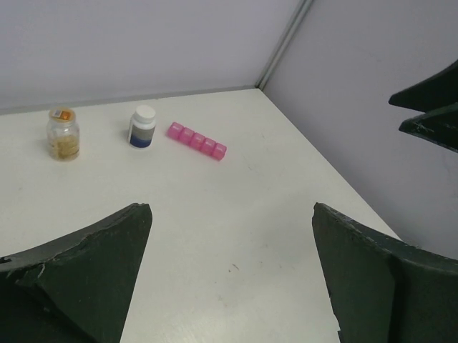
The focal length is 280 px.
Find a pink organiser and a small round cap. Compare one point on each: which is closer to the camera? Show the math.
Pink organiser: at (213, 149), depth ~ 66.4 cm
Small round cap: at (145, 113), depth ~ 55.3 cm
Compare the depths: 55.3 < 66.4
Answer: small round cap
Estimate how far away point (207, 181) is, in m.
0.620
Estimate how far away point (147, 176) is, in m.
0.568
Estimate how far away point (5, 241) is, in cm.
40.3
